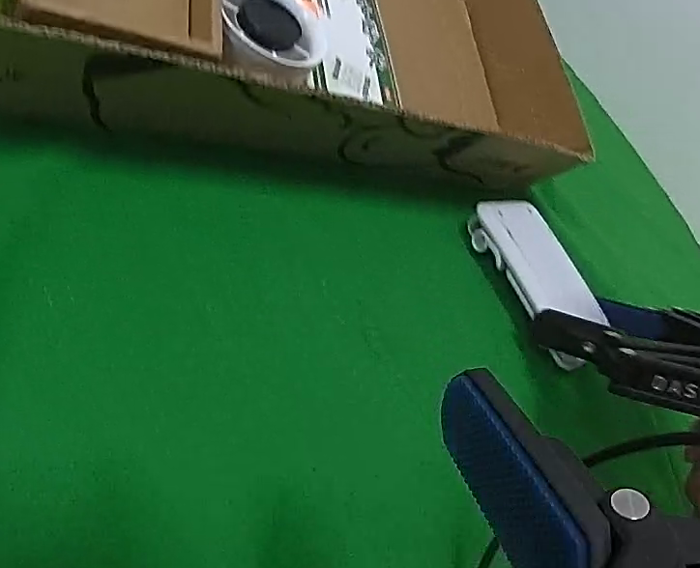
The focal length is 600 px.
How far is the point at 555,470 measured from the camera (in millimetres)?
87

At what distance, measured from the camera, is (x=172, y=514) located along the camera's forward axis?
168 millimetres

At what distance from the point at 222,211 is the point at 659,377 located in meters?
0.220

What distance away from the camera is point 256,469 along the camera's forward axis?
192 millimetres

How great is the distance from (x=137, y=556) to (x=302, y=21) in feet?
0.780

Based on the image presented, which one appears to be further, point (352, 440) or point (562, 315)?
point (562, 315)

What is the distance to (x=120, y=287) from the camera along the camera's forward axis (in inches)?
7.91

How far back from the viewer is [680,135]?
28.07 inches

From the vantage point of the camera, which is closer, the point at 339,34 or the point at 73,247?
the point at 73,247

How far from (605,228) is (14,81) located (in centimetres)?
46.5

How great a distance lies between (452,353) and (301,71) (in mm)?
146

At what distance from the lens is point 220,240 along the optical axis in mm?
239

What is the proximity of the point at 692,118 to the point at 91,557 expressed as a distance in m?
0.824

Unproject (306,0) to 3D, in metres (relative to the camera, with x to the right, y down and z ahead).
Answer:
(-0.018, -0.153, 0.299)

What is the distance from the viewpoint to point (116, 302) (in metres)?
0.197

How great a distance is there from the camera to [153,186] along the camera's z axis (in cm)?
23.4

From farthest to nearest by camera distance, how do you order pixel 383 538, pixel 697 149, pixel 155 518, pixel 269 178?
pixel 697 149, pixel 269 178, pixel 383 538, pixel 155 518

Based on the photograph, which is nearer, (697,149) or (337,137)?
(337,137)

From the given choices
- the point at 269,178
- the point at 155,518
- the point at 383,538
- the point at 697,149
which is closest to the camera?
the point at 155,518

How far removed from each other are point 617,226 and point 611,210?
20 mm

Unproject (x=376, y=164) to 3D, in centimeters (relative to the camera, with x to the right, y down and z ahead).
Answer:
(1.5, -6.3, 31.6)

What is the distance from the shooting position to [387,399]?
0.790 feet

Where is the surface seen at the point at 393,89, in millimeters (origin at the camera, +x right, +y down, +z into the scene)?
(28, -109, 329)
